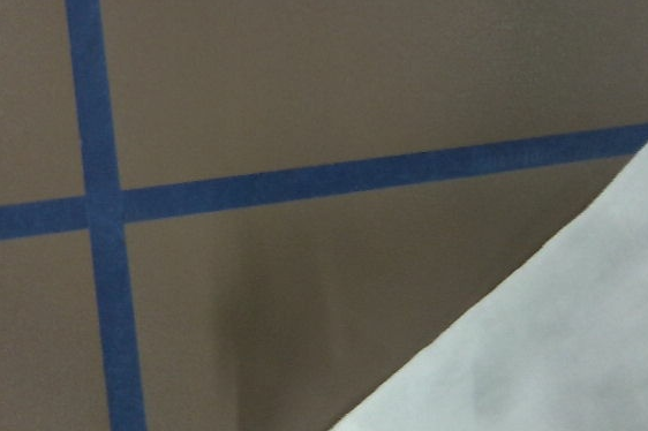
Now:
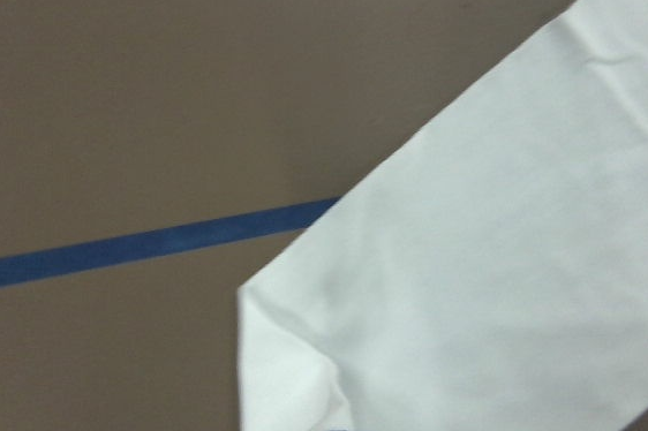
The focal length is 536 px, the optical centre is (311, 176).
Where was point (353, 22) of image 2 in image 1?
out of view
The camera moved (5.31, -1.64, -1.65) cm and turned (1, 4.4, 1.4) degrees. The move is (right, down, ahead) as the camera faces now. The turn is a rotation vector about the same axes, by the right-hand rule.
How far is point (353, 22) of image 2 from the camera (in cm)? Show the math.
Match in image 1: out of view, so can't triangulate
Depth ≈ 20.6 cm
